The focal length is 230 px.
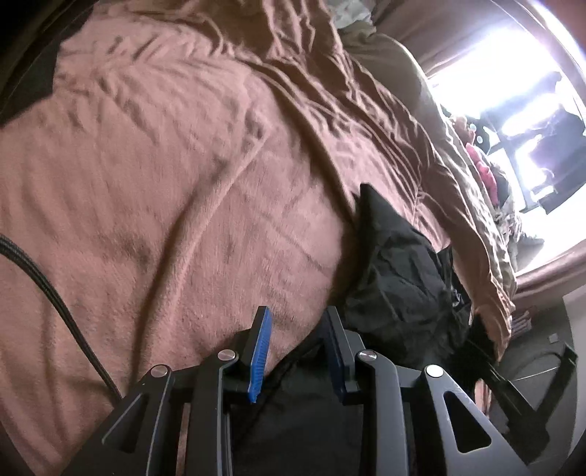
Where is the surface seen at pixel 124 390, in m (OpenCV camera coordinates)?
(-0.077, 0.062, 0.066)

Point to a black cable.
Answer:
[55,292]

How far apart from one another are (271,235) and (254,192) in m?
0.035

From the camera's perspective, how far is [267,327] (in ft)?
0.354

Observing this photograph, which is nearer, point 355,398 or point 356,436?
point 355,398

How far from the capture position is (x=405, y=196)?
14.59 inches

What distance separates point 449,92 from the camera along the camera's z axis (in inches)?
41.96

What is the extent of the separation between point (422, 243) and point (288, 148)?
0.638ft

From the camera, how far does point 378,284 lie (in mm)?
169

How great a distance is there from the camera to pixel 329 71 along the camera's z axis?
0.341 m

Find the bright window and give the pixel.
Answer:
(512,73)

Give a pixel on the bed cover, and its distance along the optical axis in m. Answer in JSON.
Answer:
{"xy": [146, 183], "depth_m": 0.108}

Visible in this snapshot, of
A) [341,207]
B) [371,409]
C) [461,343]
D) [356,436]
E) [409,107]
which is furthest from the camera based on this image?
[409,107]

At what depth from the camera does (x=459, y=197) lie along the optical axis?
0.472 metres

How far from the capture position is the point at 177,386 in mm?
61

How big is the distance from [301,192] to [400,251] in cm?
11.6

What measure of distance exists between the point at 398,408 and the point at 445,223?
1.838 feet

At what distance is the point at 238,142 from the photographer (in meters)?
0.167

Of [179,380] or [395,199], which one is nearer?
[179,380]

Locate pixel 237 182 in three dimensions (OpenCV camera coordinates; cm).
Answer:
(-4.1, -5.1, 15.3)
